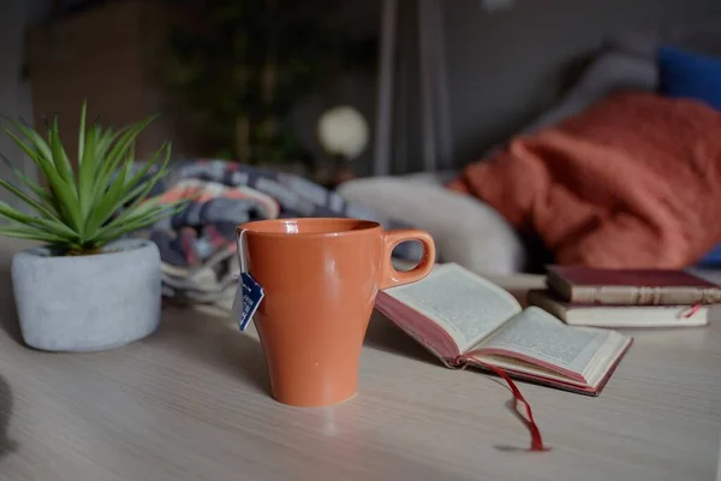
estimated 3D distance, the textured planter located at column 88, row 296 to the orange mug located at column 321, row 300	7.1 inches
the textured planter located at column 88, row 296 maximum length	3.8 inches
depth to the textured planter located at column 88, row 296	20.5 inches
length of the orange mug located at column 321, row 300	4.2 inches
